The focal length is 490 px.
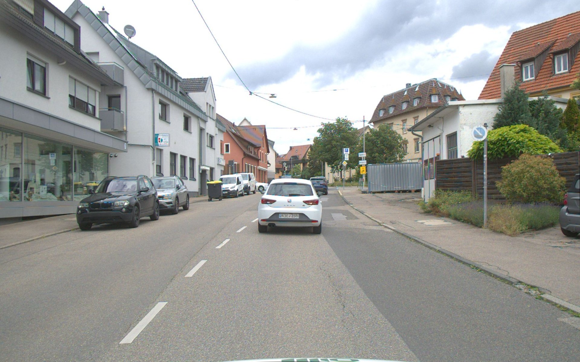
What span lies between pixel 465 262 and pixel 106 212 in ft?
35.3

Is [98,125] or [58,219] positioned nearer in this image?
[58,219]

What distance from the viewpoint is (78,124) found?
22998mm

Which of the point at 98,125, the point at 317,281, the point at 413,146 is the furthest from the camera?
the point at 413,146

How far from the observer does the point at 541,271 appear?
782 centimetres

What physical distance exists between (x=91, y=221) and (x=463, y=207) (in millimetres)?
11651

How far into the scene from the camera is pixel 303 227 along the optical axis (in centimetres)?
1248

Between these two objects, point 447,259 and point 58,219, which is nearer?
point 447,259

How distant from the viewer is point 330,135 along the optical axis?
79.3m

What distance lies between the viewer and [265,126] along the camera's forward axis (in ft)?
254

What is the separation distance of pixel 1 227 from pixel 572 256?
16191mm

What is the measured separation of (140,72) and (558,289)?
29444 millimetres

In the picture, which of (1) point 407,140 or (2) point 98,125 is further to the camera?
(1) point 407,140

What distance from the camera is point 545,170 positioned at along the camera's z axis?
45.5ft

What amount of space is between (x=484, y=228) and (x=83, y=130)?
15948mm

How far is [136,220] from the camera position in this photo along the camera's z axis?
1559 cm

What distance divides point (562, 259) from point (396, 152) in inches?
2432

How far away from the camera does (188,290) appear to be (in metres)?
6.63

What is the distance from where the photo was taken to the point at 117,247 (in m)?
11.0

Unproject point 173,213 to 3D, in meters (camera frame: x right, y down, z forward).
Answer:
(-5.34, 1.50, 21.47)

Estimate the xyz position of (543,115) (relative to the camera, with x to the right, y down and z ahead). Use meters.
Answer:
(10.29, -2.48, 20.20)

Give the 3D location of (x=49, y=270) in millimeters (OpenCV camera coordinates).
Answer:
(-4304, 1548, 8550)

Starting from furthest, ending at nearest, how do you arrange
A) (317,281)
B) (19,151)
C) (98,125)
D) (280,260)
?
(98,125), (19,151), (280,260), (317,281)
